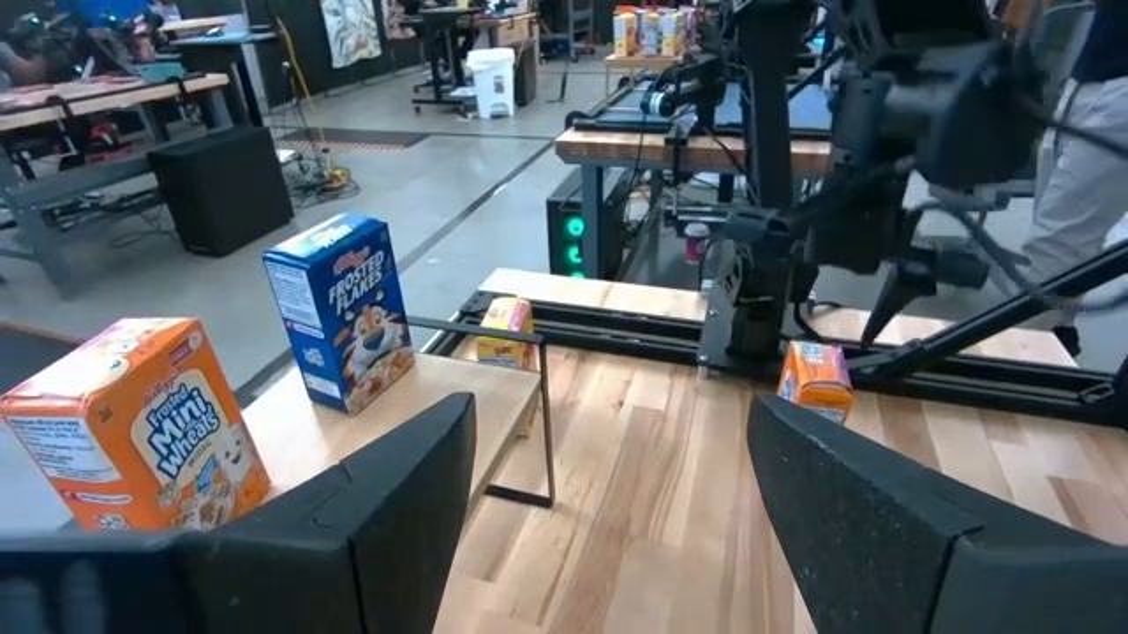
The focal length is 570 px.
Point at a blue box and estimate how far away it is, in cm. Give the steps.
Location: (344, 309)
Endpoints: (318, 224), (375, 396)
Apparent size = sqrt((375 - 318)^2 + (396 - 224)^2) = 181 px
Real size: about 12.8 cm
Distance = focal length * real size / apparent size = 570 * 12.8 / 181 = 40.3 cm
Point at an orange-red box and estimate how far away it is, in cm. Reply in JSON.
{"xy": [134, 423], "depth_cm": 25.3}
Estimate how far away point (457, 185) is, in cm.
394.1
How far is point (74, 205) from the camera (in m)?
3.069
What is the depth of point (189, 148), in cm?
285.9
